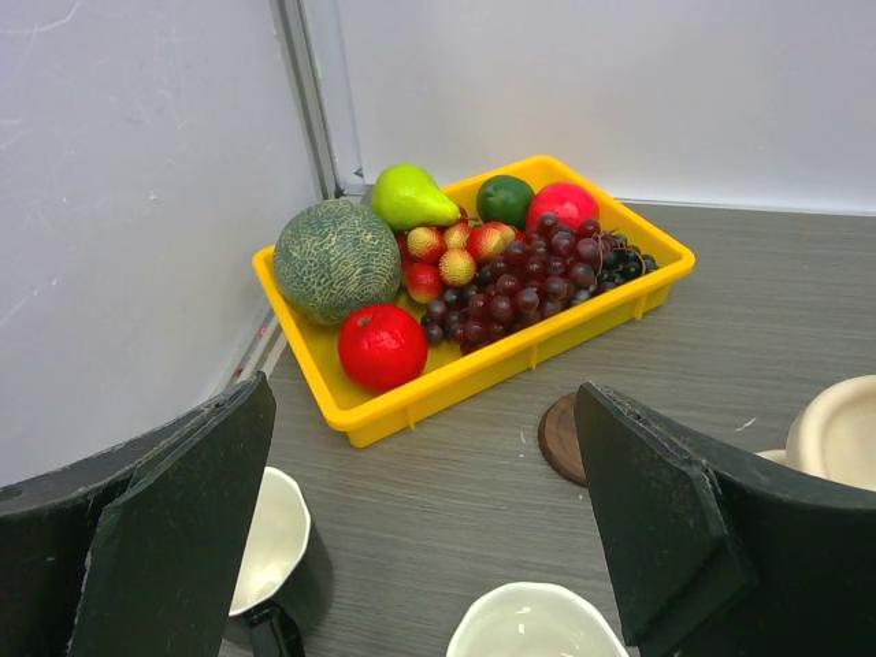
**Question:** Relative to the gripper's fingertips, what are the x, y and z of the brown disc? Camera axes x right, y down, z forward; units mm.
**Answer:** 98, 67, 281

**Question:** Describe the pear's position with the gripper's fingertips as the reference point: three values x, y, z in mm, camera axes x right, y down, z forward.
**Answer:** -26, -142, 366

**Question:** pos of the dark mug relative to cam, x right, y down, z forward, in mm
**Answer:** -84, 142, 282

